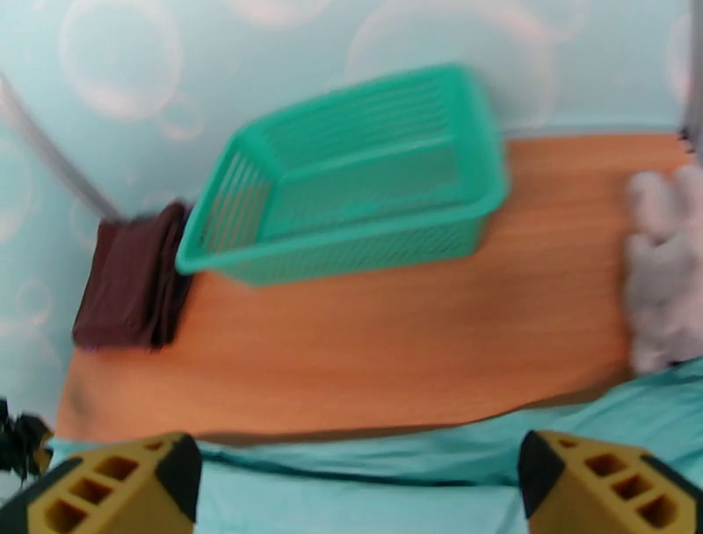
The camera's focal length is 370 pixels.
Please report the distance between the lens and the surface at (345, 203). [cm] No need to be exact.
47 cm
distance camera the surface at (461, 247)
[cm] No need to be exact.
34 cm
I want the one farther from the camera, the surface at (659, 196) or the surface at (234, 207).
the surface at (234, 207)
What distance is there between the surface at (345, 203) and the surface at (461, 247)? [cm] No need to be exact.
18 cm
Less than 30 cm between the lens and the surface at (111, 85)? Yes or no?
no
Tell me the distance between the surface at (234, 207) and the surface at (659, 196). [cm] No need to be exact.
49 cm
